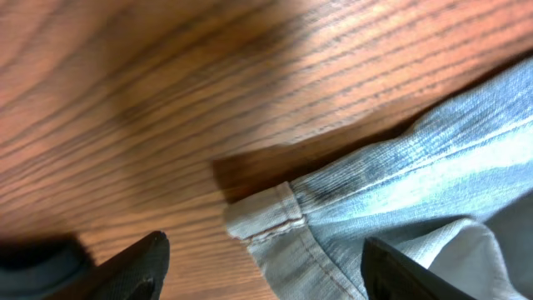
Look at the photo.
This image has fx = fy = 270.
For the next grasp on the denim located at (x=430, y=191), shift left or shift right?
From what I can see, right.
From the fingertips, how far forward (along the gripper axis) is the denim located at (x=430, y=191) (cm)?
That'd be 4.1 centimeters.
